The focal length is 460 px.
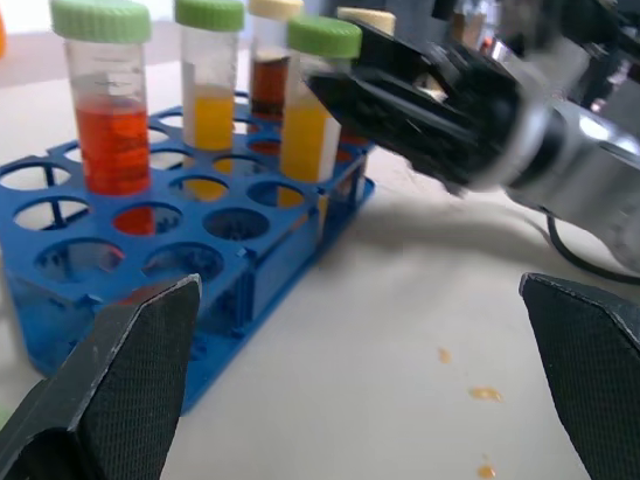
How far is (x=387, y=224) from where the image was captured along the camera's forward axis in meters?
0.31

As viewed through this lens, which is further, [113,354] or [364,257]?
[364,257]

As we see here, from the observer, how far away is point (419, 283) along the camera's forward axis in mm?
258

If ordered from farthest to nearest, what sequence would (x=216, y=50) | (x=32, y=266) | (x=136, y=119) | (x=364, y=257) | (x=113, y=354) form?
(x=364, y=257), (x=216, y=50), (x=136, y=119), (x=32, y=266), (x=113, y=354)

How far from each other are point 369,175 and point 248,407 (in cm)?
24.4

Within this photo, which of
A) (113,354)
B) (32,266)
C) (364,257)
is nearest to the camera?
(113,354)

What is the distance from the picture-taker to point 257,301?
20.4 centimetres

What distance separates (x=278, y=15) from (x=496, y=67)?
0.454ft

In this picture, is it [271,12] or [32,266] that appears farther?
[271,12]

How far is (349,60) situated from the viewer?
8.50 inches

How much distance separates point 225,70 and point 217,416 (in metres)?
0.17

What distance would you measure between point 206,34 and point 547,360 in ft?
0.70

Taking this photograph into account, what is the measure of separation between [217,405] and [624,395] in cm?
13.8

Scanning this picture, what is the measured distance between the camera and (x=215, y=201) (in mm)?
212

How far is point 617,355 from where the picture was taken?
0.229 feet

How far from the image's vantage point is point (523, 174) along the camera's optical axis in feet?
0.84

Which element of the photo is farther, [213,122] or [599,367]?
[213,122]

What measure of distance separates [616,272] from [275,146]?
0.23 m

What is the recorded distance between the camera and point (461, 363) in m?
0.21

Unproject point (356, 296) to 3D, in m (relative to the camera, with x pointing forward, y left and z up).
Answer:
(0.240, -0.019, -0.029)

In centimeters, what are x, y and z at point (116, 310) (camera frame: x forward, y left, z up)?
(7.5, 3.3, -1.1)

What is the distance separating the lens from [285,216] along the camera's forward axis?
0.21 meters

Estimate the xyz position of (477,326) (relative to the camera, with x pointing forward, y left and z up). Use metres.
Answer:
(0.232, -0.080, -0.044)
